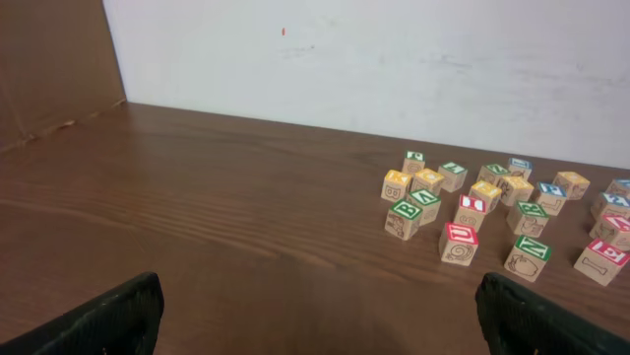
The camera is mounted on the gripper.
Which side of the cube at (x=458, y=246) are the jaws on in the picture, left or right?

Left

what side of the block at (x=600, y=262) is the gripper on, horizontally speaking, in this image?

Left

